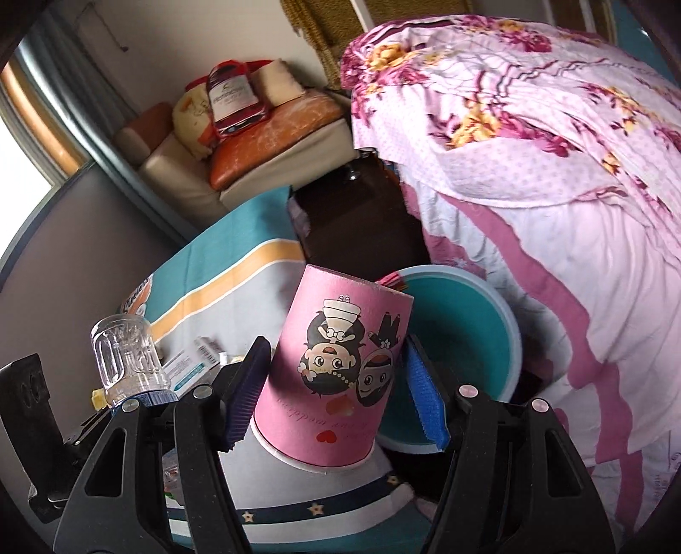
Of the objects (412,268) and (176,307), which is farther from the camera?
(176,307)

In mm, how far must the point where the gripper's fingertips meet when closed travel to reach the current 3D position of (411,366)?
40

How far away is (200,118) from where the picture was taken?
3.374ft

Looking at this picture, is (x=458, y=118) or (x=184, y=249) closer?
(x=458, y=118)

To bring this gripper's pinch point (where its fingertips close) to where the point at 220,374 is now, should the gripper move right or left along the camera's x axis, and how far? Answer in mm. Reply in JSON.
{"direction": "left", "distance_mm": 44}

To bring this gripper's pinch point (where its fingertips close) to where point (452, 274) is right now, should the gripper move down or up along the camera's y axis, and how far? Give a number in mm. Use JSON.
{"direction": "up", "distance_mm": 38}

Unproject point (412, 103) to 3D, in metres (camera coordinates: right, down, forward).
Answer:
(0.133, -0.298, 0.371)

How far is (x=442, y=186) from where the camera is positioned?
384 millimetres

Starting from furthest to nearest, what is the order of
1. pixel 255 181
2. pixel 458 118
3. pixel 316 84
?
pixel 316 84 > pixel 255 181 > pixel 458 118

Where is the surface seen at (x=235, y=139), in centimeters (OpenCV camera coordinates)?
(-48.2, -64.8, 106.5)

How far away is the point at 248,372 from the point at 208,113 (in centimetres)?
142.9

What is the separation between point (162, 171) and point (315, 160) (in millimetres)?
649

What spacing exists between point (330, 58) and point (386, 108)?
1100mm

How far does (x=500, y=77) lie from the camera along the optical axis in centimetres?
22.8

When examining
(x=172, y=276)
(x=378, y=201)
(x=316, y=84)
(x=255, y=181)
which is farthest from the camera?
(x=316, y=84)

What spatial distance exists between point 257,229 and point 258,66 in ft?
4.474

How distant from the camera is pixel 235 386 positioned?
79mm

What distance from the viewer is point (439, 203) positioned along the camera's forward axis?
0.448 m

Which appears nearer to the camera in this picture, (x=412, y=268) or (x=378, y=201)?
(x=412, y=268)

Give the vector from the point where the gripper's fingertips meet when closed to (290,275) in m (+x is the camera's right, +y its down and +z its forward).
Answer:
(-0.065, -0.037, 0.232)

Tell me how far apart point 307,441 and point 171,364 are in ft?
0.981

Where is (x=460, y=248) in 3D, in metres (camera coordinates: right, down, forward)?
(0.254, -0.056, 0.493)

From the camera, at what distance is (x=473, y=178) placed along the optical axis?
0.893 ft

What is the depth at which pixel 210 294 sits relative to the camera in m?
0.402

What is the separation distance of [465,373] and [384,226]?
76.9cm

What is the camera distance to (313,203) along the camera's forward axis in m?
1.286

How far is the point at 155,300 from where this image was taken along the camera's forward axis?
0.481 m
